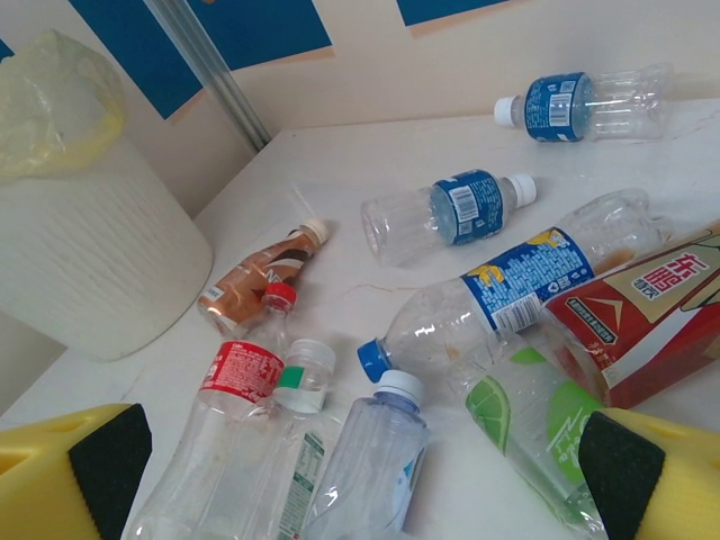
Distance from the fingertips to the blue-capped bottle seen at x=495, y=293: 22.6 centimeters.
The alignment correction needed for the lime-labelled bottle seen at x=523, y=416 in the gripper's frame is 8.6 centimeters right and 10.4 centimeters down.
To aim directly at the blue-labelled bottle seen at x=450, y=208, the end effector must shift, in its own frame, down.
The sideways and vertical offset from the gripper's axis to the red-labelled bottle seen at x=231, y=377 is 10.4 centimeters left and 16.1 centimeters down.
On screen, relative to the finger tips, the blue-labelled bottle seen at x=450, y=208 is higher.
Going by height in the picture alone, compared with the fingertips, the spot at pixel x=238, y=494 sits lower.
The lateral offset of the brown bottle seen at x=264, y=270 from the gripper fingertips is 9.9 centimeters left.
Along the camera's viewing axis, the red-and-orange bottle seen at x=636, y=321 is 23.6 centimeters out.
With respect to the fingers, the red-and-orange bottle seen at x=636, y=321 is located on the right.
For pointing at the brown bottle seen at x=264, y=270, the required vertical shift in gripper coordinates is down.
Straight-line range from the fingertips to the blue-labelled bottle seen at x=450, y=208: 30.9 centimeters.
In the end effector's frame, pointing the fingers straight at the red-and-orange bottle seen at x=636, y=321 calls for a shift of 14.7 centimeters right and 5.8 centimeters down.
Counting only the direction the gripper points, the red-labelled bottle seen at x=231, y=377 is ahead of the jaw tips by 20.4 centimeters.
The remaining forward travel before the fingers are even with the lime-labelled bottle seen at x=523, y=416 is 10.7 centimeters.
